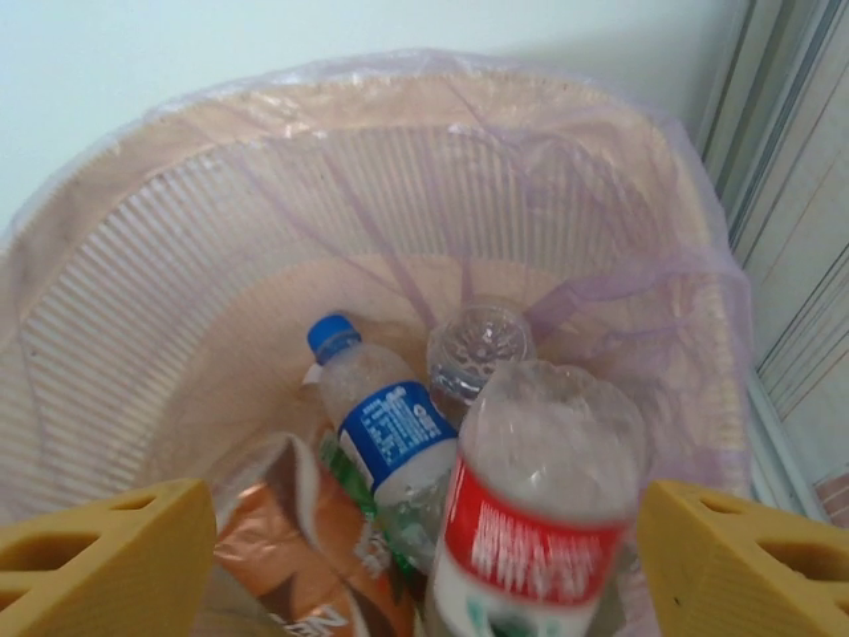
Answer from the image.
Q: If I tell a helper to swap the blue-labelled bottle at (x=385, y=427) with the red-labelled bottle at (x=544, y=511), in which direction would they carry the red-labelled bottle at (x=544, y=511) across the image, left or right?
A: Left
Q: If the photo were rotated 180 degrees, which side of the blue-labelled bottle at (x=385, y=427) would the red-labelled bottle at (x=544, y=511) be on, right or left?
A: Left
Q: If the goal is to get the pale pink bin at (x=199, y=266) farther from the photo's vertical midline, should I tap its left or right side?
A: Right
